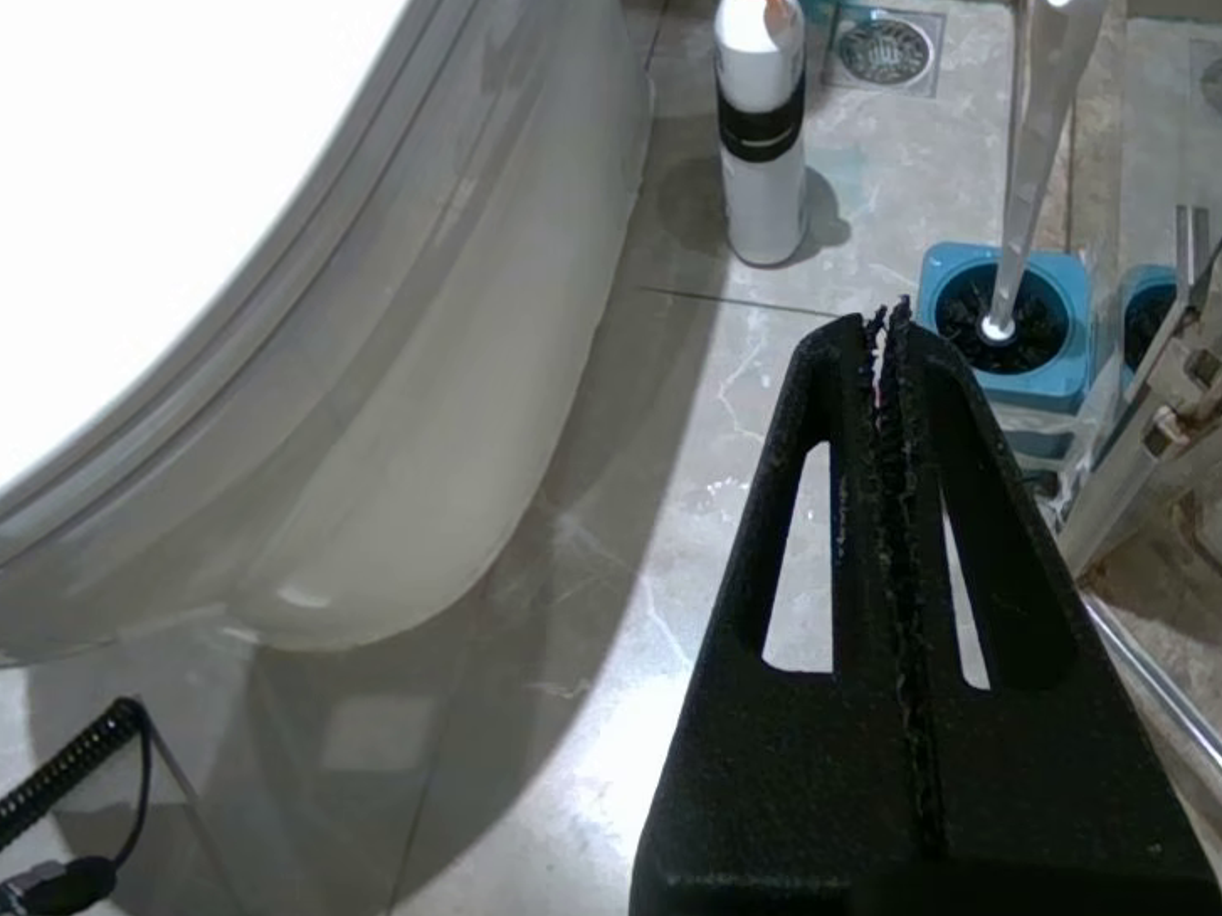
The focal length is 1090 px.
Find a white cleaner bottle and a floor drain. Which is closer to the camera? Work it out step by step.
White cleaner bottle: pixel (757, 12), depth ≈ 61.7 cm
Floor drain: pixel (884, 49), depth ≈ 91.2 cm
Compare the depths: 61.7 < 91.2
Closer to the camera: white cleaner bottle
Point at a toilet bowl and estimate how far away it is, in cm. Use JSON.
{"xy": [167, 91], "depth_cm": 38.1}
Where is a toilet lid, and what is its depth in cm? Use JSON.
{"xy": [41, 7], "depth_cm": 40.8}
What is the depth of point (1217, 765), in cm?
60.4
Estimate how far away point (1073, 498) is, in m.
0.623
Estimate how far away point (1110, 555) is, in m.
0.655
